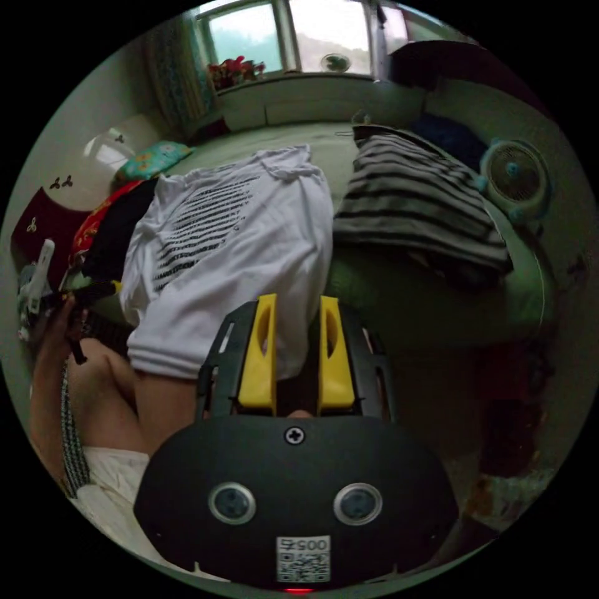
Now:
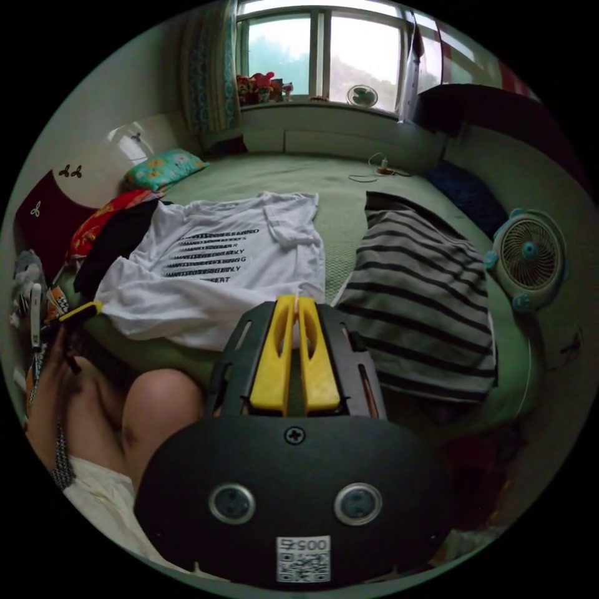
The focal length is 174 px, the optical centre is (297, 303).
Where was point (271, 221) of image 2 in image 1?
[270, 167]
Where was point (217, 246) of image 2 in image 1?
[223, 194]
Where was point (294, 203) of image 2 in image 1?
[288, 154]
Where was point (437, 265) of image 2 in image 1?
[424, 163]
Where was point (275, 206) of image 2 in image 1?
[271, 158]
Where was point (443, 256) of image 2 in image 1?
[429, 159]
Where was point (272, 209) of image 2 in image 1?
[269, 160]
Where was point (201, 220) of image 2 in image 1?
[203, 182]
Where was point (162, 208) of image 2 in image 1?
[164, 179]
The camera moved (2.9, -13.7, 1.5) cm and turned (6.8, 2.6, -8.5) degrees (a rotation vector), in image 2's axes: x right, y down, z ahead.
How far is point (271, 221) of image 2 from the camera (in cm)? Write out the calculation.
Same point in image 1: (270, 167)
Lens distortion: too large to triangulate
Depth by eye ~ 46.6 cm
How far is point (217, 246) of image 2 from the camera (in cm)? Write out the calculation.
Same point in image 1: (223, 194)
Lens distortion: too large to triangulate
Depth by eye ~ 43.5 cm
